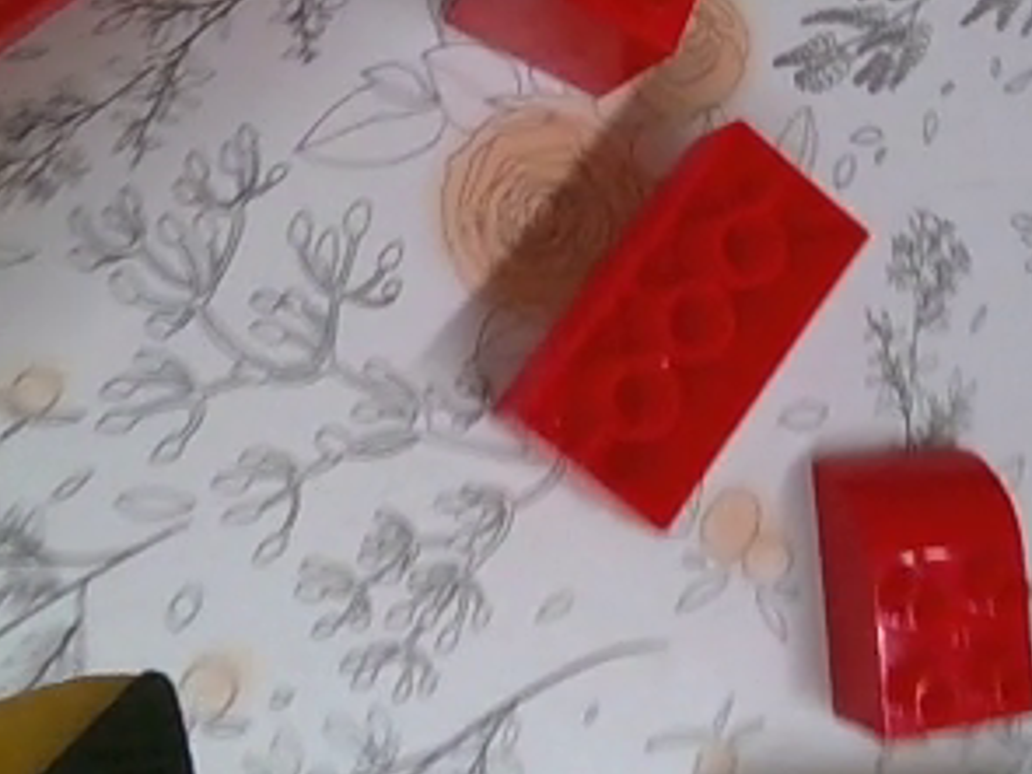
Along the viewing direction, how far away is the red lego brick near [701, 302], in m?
Roughly 0.226 metres from the viewpoint.
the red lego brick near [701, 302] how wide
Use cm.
I'd put it at 3.3 centimetres.
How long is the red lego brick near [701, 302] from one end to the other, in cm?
6.2 centimetres or so.
